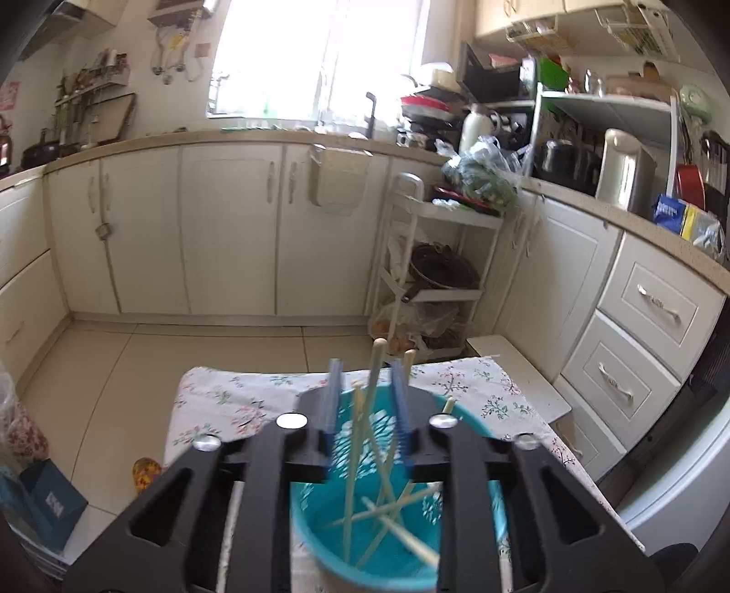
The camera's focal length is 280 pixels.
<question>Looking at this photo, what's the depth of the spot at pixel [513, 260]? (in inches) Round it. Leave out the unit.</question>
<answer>34</answer>
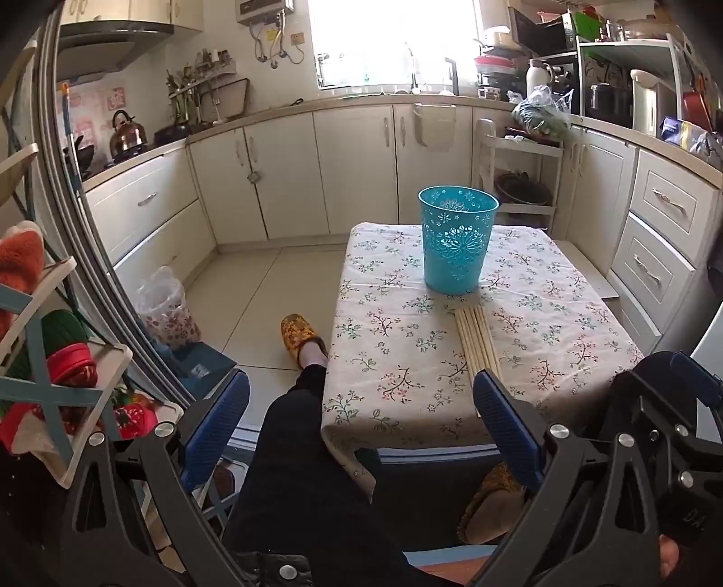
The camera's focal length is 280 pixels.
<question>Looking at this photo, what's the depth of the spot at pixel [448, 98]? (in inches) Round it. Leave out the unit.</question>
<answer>39</answer>
